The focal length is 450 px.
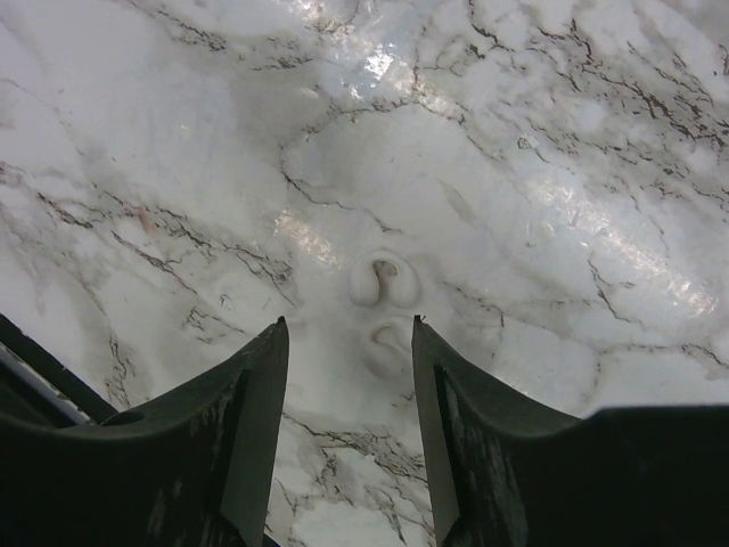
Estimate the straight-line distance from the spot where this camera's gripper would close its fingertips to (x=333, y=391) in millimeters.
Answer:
60

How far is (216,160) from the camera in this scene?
18.6cm

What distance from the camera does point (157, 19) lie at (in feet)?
0.587

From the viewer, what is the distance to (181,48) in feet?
0.589

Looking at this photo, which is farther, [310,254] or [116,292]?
[116,292]

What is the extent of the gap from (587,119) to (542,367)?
0.096 meters

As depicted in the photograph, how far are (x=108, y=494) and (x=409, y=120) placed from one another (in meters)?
0.153

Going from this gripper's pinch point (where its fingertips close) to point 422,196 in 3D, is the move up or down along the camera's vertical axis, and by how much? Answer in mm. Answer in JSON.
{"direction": "up", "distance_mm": 51}

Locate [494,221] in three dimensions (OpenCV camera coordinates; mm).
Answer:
(49, -21, 172)

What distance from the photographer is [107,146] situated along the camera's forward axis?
7.63 inches

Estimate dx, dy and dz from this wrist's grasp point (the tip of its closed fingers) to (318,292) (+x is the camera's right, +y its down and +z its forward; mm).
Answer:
(-15, -13, 42)

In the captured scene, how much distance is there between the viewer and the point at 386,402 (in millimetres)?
196

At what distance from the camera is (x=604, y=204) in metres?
0.164

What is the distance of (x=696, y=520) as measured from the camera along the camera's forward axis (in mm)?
29

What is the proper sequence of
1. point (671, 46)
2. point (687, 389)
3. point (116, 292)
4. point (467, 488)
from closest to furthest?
point (467, 488) → point (671, 46) → point (687, 389) → point (116, 292)

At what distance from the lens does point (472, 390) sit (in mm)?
89

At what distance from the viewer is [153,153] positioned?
0.191 meters

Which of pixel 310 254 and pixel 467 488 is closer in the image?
pixel 467 488

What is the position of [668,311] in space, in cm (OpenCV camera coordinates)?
(11.4, 1.4, 16.8)

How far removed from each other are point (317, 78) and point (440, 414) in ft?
0.447

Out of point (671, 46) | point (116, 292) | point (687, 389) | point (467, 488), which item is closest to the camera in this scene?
point (467, 488)

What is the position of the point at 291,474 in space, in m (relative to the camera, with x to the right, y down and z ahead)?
(-0.036, 0.095, 0.212)

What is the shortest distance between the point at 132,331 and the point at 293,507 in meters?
0.115

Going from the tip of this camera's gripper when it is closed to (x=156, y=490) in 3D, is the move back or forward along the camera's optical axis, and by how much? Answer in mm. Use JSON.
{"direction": "back", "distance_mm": 90}

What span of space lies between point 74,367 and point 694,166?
11.15 inches

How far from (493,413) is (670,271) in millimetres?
130

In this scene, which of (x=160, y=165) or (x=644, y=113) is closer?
(x=644, y=113)
